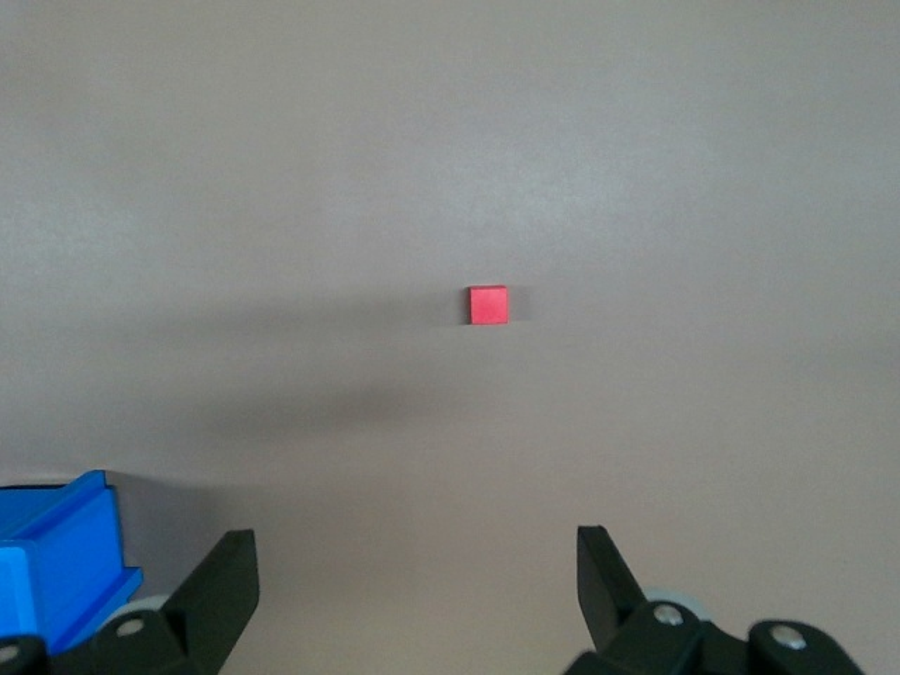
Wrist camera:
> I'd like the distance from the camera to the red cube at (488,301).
52.4 cm
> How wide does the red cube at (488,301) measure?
3.6 cm
